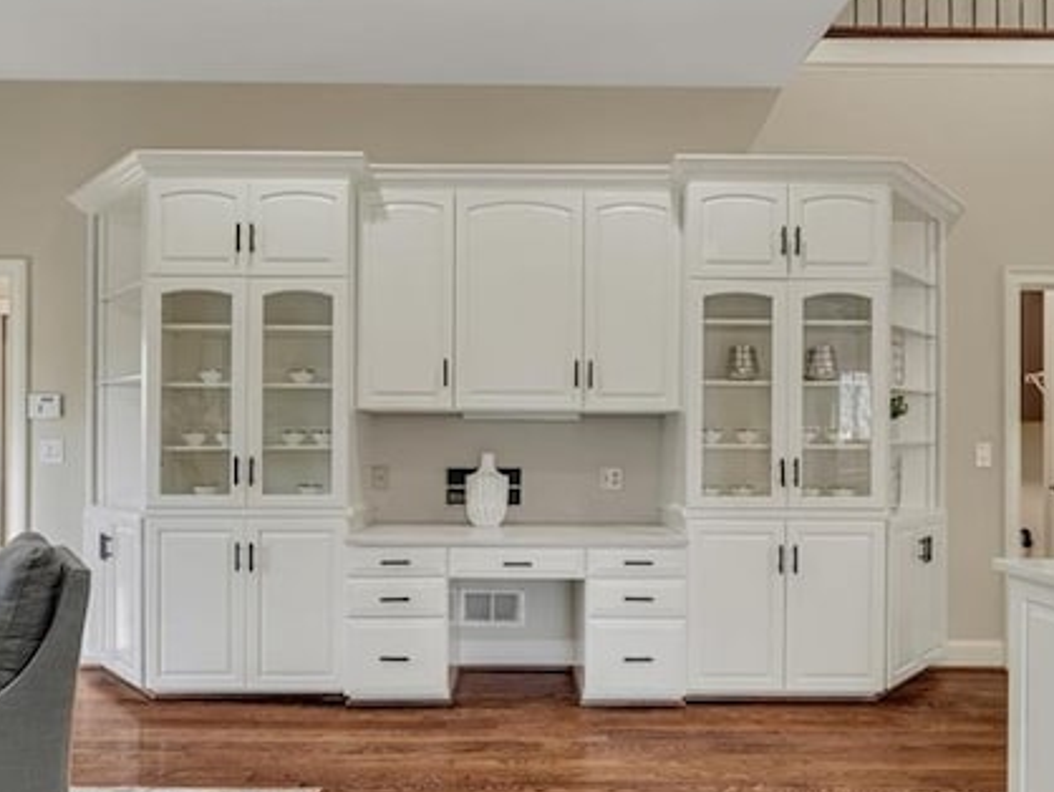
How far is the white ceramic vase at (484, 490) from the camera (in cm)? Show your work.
Edge pixels: (486, 452), (486, 528)
Physical size ≈ 38.1 cm
Size in pixels = 528 - 452 = 76 px
Focal length ≈ 820 px
Depth = focal length · physical size / size in pixels = 820 · 38.1 / 76 = 411.1 cm
